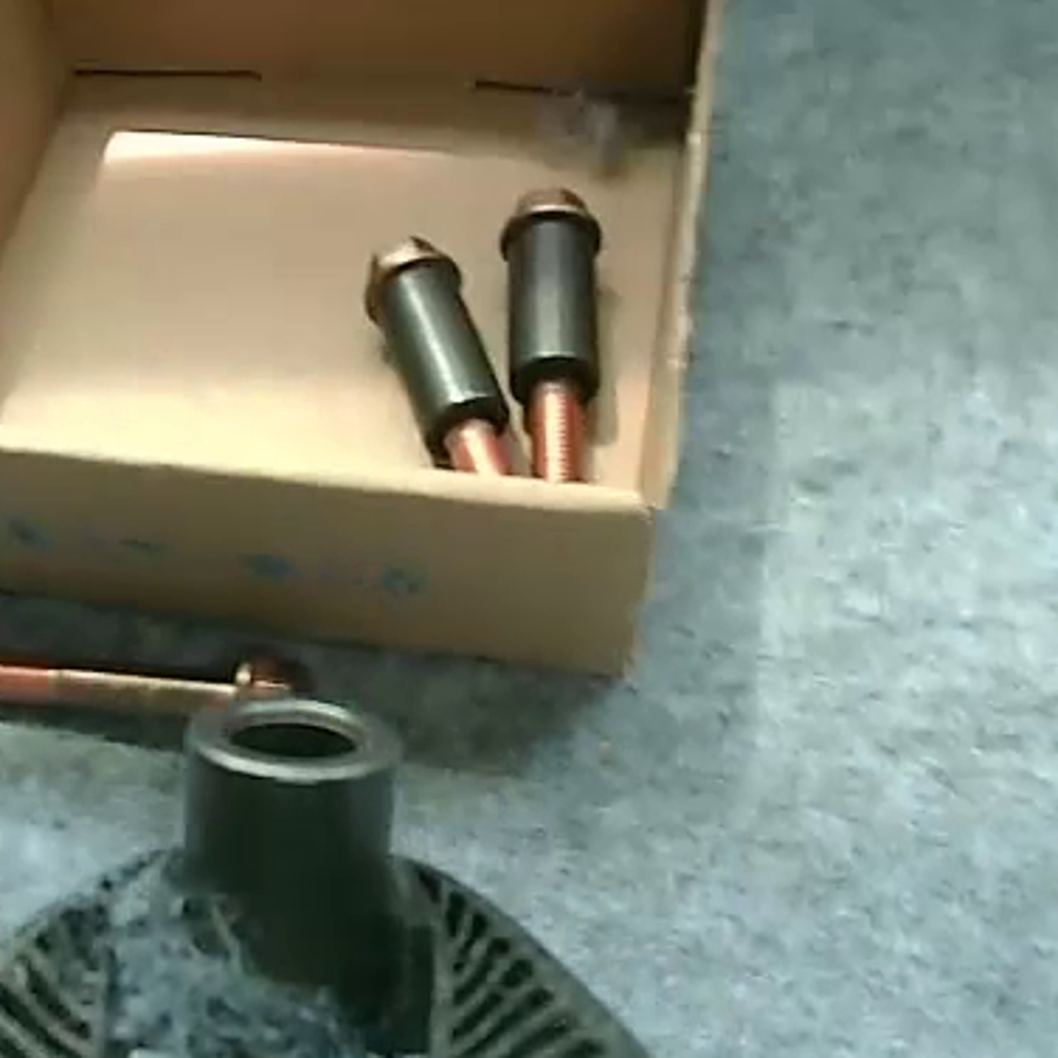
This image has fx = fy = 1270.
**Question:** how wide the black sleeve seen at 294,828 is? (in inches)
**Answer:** 0.7 inches

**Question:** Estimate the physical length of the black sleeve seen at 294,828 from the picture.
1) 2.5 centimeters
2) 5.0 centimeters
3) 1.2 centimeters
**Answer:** 1)

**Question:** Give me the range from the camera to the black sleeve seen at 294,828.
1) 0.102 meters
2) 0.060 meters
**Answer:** 1)

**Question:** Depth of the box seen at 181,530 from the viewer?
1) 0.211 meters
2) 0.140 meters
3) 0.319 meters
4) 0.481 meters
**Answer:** 1)

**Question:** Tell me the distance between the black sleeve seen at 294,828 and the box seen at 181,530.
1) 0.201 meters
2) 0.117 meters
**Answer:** 2)

